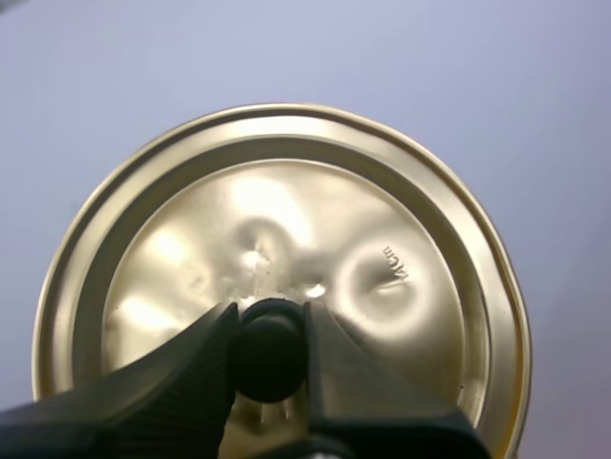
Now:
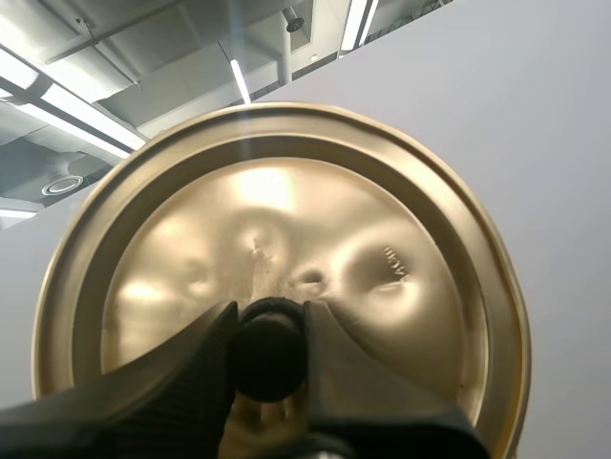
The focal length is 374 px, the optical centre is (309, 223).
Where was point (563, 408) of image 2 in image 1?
hidden
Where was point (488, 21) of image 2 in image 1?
out of view
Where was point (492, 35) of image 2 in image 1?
out of view
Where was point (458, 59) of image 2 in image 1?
out of view
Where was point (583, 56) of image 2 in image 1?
out of view
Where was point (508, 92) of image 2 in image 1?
out of view
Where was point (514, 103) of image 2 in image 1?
out of view
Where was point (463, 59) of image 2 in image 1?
out of view
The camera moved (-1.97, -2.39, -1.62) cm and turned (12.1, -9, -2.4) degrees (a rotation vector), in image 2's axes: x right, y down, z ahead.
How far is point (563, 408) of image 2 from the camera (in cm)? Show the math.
In image 1: hidden, so can't triangulate
Estimated depth ≈ 30.9 cm
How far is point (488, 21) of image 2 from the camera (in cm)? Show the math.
In image 1: out of view, so can't triangulate
Estimated depth ≈ 34.6 cm
